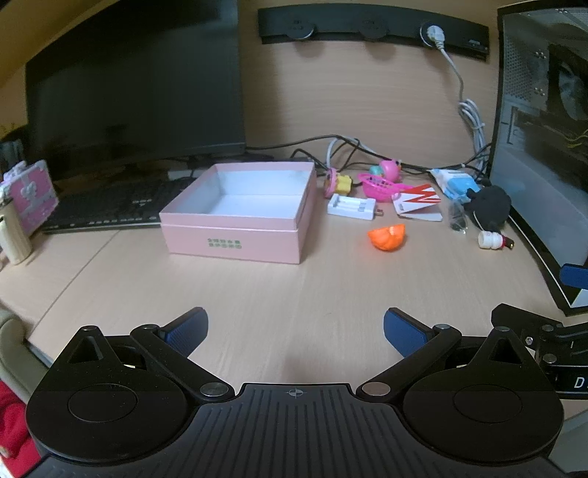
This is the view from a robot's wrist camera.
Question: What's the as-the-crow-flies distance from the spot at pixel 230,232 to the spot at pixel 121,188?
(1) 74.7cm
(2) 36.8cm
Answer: (2)

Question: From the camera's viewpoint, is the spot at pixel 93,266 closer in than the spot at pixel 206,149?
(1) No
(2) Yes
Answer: (2)

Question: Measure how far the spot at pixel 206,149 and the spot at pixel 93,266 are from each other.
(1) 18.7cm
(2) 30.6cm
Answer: (2)

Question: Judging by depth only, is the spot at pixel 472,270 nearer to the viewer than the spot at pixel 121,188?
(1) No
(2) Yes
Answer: (2)

